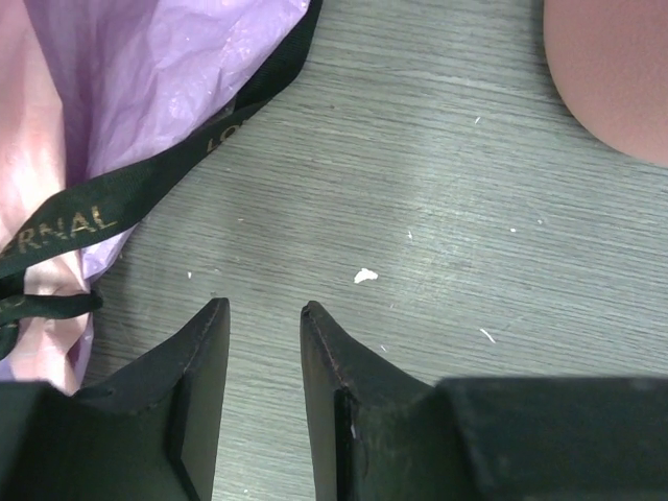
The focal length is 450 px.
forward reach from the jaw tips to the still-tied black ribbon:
37 millimetres
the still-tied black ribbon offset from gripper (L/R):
left by 58 millimetres
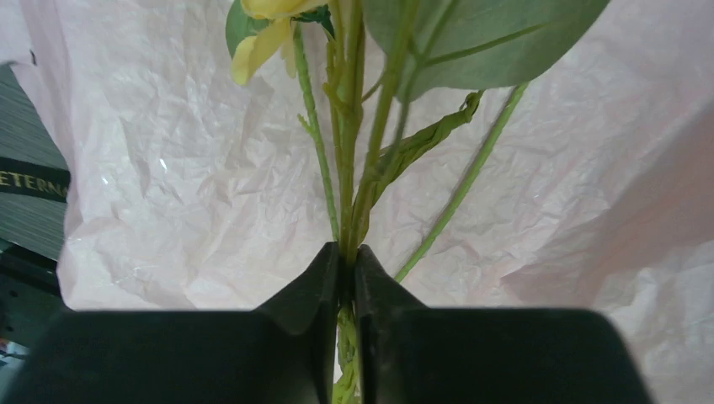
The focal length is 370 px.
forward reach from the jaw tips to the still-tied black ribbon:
90 millimetres
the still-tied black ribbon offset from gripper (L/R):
left by 216 millimetres
